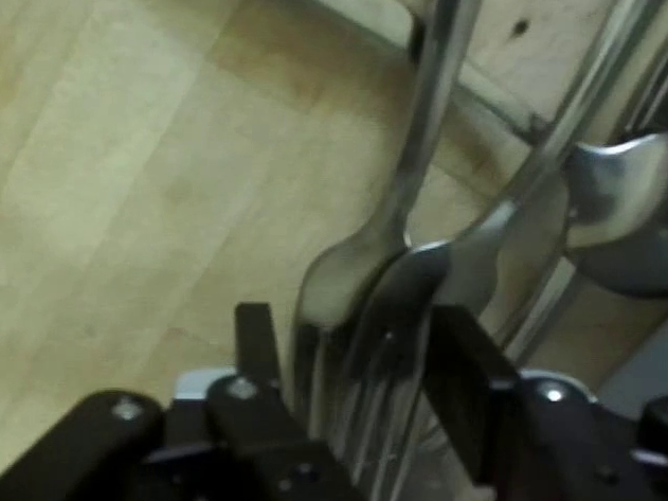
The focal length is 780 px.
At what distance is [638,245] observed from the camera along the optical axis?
18.2 centimetres

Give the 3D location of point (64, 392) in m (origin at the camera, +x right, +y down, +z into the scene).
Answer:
(-0.062, 0.033, 0.172)

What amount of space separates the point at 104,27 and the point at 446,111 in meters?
0.070

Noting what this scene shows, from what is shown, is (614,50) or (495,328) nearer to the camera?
(614,50)

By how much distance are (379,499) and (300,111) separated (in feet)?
0.322

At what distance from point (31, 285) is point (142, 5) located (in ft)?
0.206

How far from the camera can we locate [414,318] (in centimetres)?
17.7

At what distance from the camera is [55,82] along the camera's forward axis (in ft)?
0.468

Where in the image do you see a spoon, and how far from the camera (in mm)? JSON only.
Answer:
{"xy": [661, 215], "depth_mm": 179}

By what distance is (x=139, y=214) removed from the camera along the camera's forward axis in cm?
15.8

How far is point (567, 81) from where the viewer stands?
168 mm

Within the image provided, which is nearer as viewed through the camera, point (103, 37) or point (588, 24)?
point (103, 37)

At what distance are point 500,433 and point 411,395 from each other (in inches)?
2.01

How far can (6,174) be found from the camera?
14.8 centimetres

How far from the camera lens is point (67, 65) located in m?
0.142

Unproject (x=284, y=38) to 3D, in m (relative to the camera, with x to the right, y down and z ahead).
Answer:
(-0.010, -0.041, 0.150)

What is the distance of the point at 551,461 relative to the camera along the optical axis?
0.344 ft

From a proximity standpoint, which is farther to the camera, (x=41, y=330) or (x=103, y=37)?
(x=41, y=330)
